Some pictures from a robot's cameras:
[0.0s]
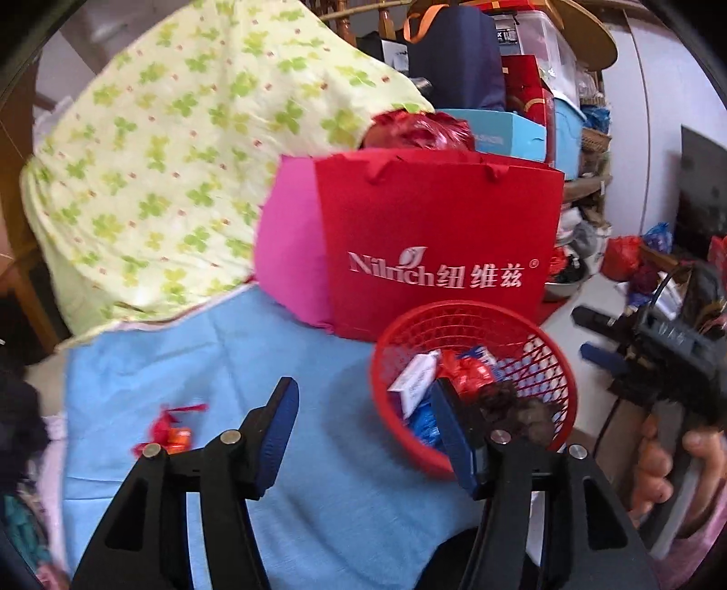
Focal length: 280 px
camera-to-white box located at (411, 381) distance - 30.1cm
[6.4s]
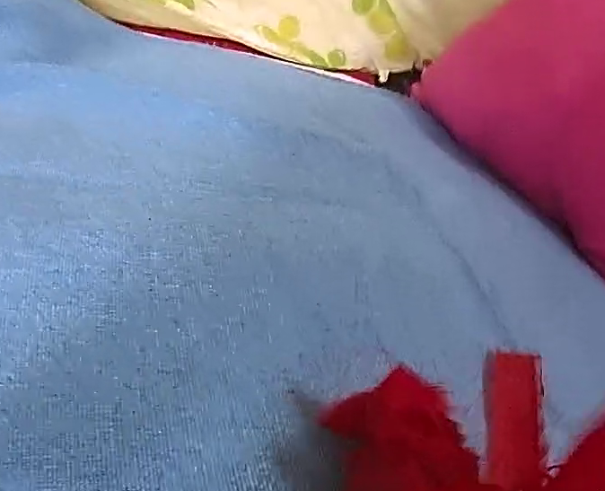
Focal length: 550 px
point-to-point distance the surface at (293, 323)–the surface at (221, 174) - 10.3cm
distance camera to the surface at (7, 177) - 20.9cm
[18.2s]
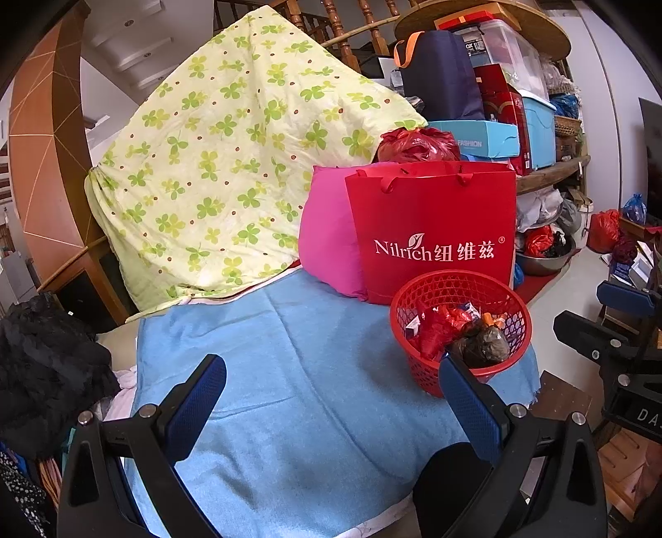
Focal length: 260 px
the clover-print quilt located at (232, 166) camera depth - 97.8cm
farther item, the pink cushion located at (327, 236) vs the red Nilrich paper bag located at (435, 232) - The pink cushion
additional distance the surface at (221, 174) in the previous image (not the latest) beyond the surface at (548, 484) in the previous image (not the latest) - 17.1cm
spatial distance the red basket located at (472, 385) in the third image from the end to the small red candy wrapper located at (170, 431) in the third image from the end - 45.6cm
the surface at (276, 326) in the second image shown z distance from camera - 19.3cm
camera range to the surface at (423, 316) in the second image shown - 23.1cm
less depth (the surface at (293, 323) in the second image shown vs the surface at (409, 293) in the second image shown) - The surface at (293, 323) in the second image shown
